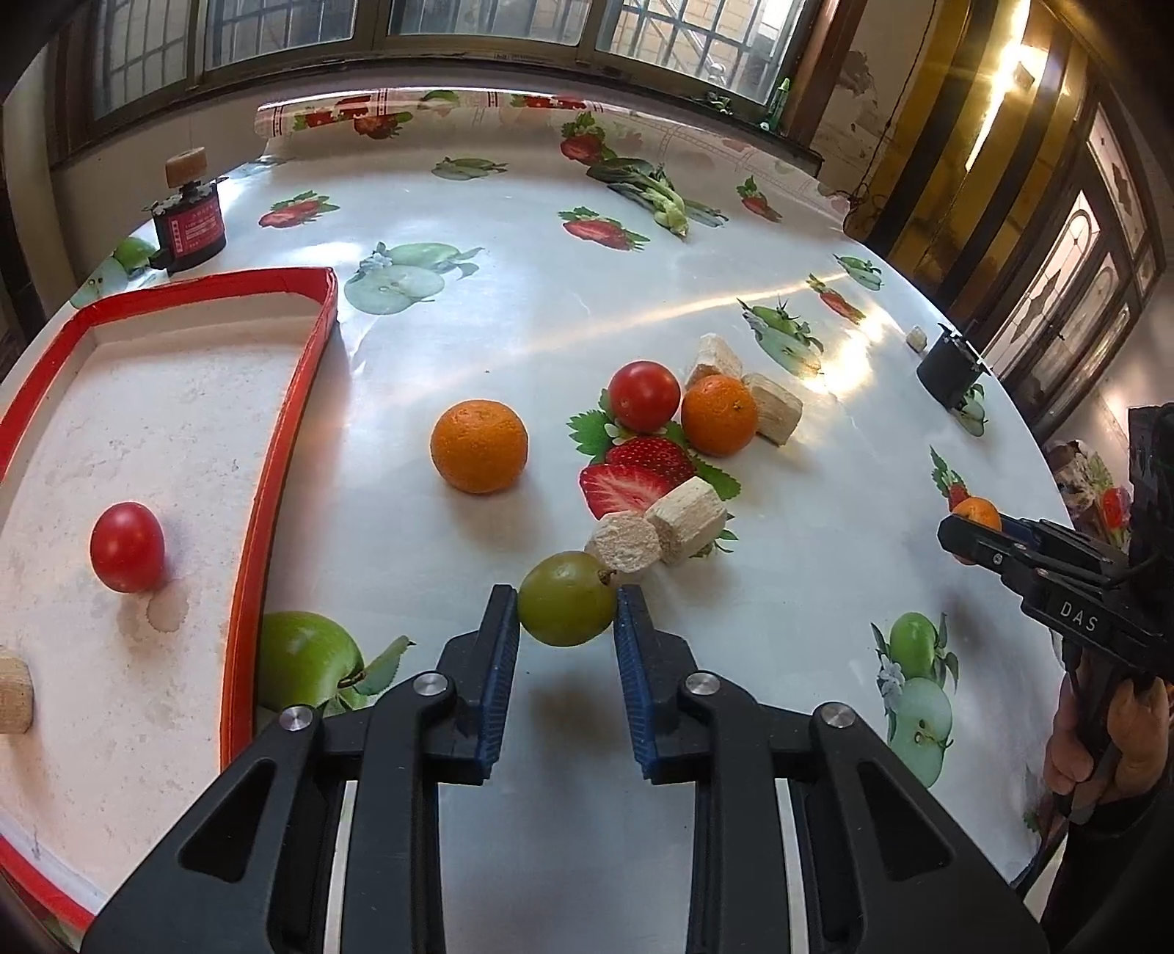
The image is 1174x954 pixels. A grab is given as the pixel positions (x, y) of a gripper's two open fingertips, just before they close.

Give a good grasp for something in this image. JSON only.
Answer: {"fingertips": [[404, 456], [550, 467]]}

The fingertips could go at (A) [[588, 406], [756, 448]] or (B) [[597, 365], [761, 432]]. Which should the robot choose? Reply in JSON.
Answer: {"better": "A", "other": "slips"}

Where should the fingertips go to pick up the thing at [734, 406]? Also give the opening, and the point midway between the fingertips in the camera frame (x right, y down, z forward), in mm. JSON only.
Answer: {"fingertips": [[600, 375], [755, 467]], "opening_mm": 85, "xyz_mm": [53, -28, 204]}

